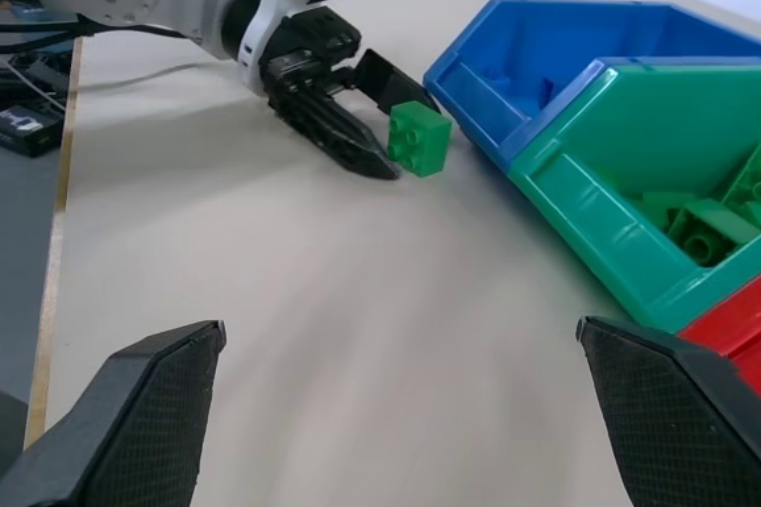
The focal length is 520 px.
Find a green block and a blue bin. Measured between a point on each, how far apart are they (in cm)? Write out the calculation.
Green block: pixel (420, 132), depth ≈ 28.2 cm
Blue bin: pixel (528, 53), depth ≈ 33.5 cm
Offset across the image ≈ 10.2 cm
Depth offset = 33.5 − 28.2 = 5.3 cm
Straight-line distance = √(offset across the image² + depth offset²) = √(10.2² + 5.3²) = 11.5 cm
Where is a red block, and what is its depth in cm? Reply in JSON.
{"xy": [757, 328], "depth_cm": 16.1}
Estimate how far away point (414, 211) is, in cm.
28.1
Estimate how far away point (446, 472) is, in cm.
17.0
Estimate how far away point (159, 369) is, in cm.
7.3
